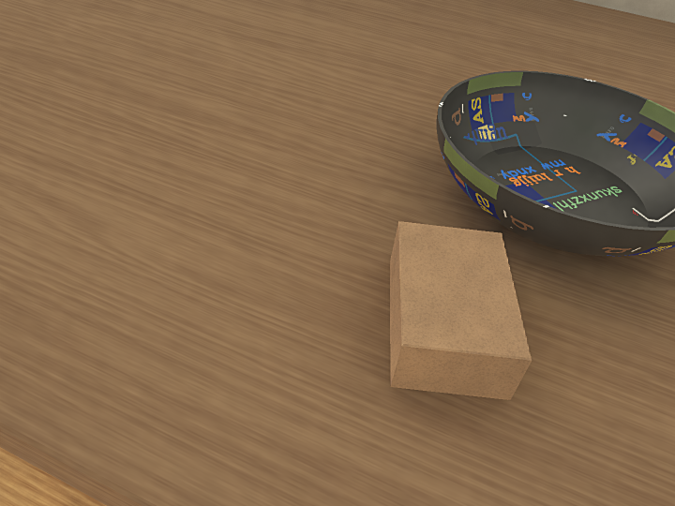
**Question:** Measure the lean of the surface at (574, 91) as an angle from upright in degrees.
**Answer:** 15 degrees.

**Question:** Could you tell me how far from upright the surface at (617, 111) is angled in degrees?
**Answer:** 23 degrees.

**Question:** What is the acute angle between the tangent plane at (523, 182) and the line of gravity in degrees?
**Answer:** 90 degrees.

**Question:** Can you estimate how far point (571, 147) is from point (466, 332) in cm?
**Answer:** 27.4 cm.

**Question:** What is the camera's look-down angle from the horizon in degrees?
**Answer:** 42 degrees.

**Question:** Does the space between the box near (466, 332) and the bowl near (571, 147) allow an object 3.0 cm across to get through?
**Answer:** No.

